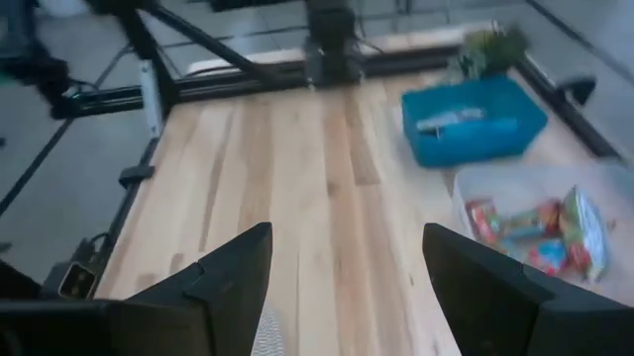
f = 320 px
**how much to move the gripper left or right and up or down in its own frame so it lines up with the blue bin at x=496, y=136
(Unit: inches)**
9.7 in right, then 1.9 in down

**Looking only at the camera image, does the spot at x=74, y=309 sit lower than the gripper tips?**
yes

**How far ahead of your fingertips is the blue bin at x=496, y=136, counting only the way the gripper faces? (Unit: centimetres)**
36.0 cm

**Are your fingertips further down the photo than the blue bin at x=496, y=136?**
yes

